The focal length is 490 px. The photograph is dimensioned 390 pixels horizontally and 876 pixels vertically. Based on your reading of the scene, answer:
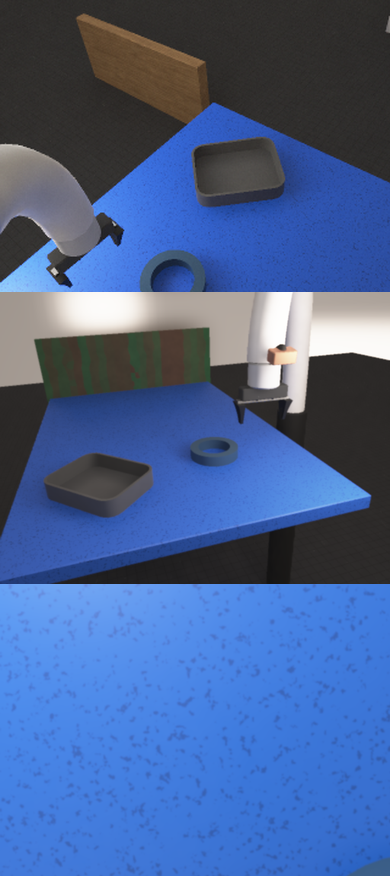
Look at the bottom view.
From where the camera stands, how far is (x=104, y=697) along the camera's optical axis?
0.798 feet

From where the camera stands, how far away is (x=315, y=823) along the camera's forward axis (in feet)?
0.78

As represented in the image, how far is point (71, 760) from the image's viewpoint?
0.813 feet

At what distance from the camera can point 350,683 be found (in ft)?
0.76

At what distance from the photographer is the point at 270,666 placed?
234 mm

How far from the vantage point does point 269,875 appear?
0.800ft

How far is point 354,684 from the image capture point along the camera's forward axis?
0.23m

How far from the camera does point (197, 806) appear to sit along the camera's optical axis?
24.4cm

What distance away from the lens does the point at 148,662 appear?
0.785ft

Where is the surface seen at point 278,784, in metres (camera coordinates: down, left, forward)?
(0.027, -0.041, 0.239)
